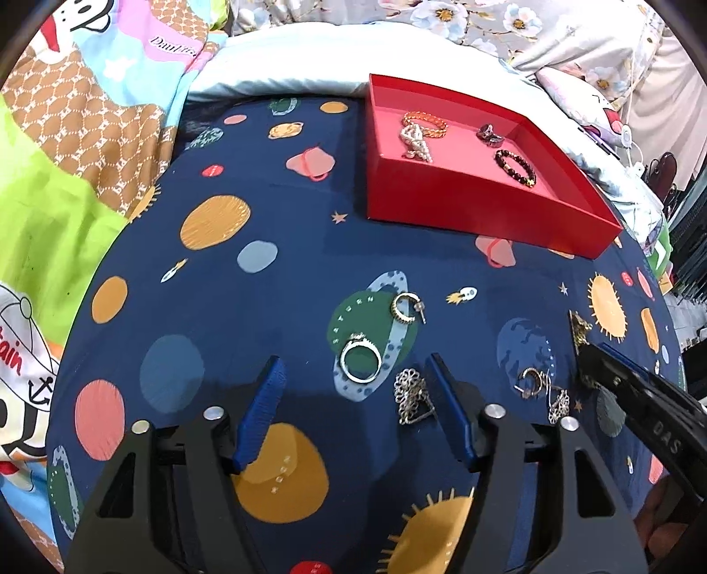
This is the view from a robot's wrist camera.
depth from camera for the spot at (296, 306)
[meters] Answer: 0.14 m
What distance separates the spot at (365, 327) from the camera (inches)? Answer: 5 in
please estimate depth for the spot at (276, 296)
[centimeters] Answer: 14 cm
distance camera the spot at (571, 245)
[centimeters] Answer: 18 cm
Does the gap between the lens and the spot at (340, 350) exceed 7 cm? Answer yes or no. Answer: yes
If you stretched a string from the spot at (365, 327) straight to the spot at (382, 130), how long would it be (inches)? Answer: 9 in
